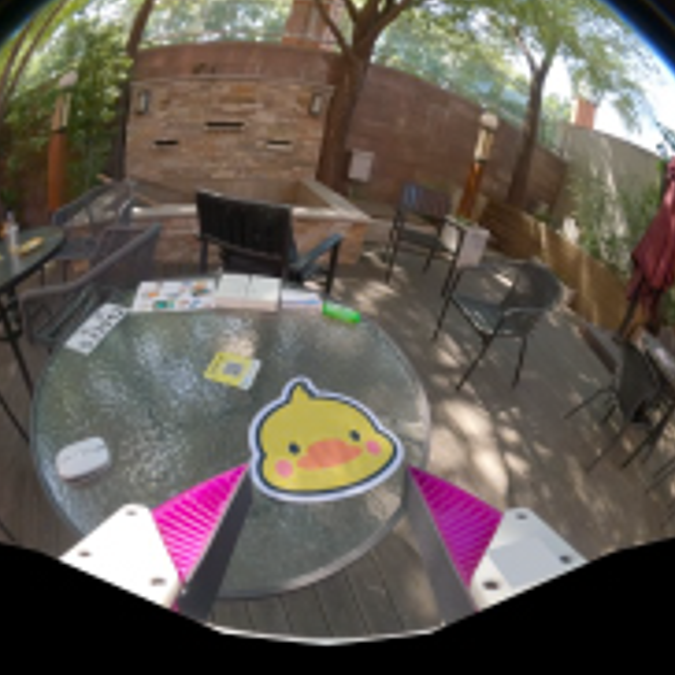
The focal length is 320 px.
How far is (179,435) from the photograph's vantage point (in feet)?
1.444

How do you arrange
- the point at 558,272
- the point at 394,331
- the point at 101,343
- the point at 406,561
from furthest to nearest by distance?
the point at 558,272
the point at 394,331
the point at 406,561
the point at 101,343

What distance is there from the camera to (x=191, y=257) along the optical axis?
2429 millimetres

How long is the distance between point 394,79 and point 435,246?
3.097 m

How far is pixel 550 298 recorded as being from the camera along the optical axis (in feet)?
5.361

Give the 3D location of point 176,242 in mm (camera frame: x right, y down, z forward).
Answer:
(-1295, -780, 2320)

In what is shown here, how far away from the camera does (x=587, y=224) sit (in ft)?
14.871

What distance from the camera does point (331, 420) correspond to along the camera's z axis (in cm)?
52.9

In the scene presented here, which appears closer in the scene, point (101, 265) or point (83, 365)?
point (83, 365)

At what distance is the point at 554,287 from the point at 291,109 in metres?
3.676

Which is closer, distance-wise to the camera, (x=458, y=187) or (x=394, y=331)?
(x=394, y=331)

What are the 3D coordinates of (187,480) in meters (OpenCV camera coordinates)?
(-0.208, 0.197, 0.384)

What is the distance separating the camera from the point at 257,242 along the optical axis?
124.3 cm

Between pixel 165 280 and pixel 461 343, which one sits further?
pixel 461 343

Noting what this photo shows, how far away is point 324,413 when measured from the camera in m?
0.540

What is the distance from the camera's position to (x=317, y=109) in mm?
3393

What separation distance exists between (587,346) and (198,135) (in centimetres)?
530.5

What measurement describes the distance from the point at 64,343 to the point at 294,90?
4.172 m

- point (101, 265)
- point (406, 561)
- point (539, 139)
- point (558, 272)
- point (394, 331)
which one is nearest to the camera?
point (101, 265)

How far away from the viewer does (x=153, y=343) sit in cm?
58.8

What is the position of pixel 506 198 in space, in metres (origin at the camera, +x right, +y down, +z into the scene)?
(3.201, -2.657, 5.123)

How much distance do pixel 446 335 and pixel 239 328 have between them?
6.225ft

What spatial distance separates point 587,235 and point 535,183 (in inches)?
56.49
